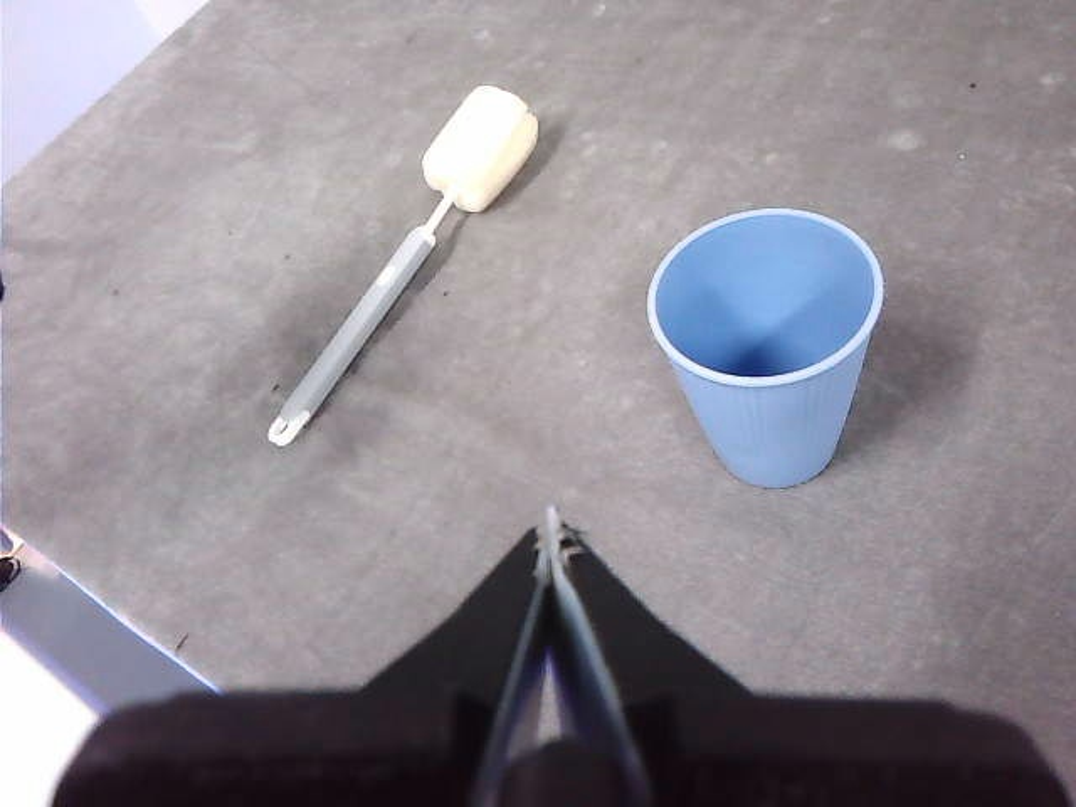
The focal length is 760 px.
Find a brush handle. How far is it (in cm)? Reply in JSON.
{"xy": [409, 256], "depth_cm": 49.6}
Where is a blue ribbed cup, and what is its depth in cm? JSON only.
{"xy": [764, 303], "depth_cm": 32.5}
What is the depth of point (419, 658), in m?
0.086
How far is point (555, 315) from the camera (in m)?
0.448
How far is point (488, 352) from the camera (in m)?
0.448
